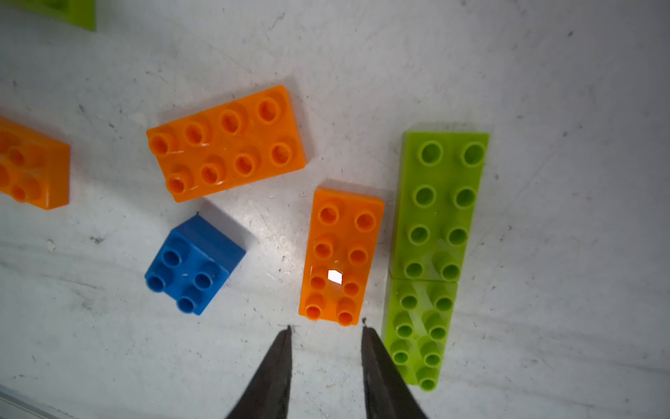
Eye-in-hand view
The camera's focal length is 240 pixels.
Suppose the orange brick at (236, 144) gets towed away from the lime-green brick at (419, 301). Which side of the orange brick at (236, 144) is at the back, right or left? Right.
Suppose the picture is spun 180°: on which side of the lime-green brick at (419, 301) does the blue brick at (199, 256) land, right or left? Right.
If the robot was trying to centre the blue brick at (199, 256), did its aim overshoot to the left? No.
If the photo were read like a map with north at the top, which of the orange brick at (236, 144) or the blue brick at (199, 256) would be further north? The orange brick.
